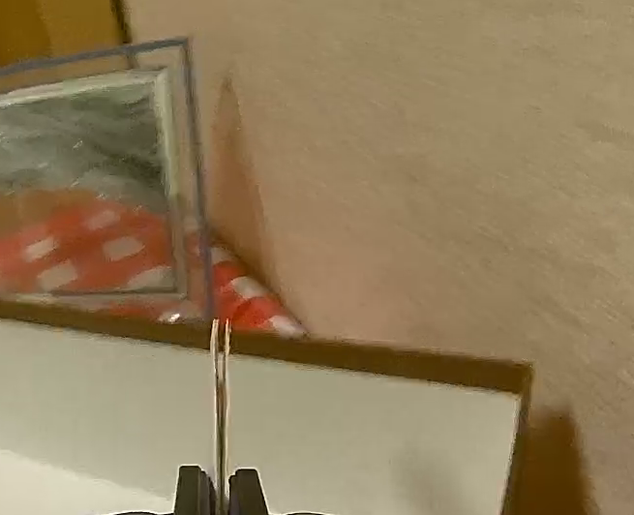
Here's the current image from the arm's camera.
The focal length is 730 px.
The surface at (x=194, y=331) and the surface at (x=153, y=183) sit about 7.1 in from each other.
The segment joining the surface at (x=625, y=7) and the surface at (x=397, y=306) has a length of 8.0 in.
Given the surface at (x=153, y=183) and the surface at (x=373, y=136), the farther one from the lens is the surface at (x=153, y=183).
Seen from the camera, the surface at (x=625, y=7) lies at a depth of 7.0 in.
